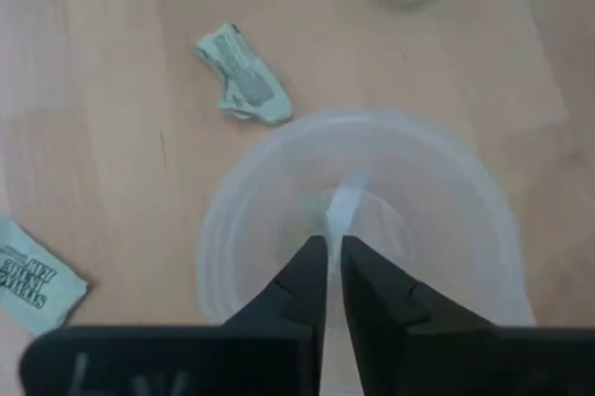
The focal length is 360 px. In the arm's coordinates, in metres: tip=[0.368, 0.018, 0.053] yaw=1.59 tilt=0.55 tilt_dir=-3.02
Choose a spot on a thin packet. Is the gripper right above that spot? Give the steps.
Thin packet: pixel (345, 207)
Going straight down, the gripper lands at: (329, 260)
Error right in the image ≈ 0.005 m
Error up in the image ≈ 0.020 m
Image right, in the arm's axes = (cos(yaw), sin(yaw)) = (cos(1.59), sin(1.59)) = (-0.019, 1.000)
Image up, in the arm's axes = (-sin(yaw), cos(yaw)) = (-1.000, -0.019)
Move = error right × image right + error up × image up = 0.005 × (-0.019, 1.000) + 0.020 × (-1.000, -0.019) = (-0.020, 0.005) m
Target = tip + move = (0.368, 0.018) + (-0.020, 0.005) = (0.348, 0.023) m
Length of the move = √((-0.020)² + 0.005²) = 0.021 m
Lined up (within 0.02 m)? 0.021 ≥ 0.02, so no
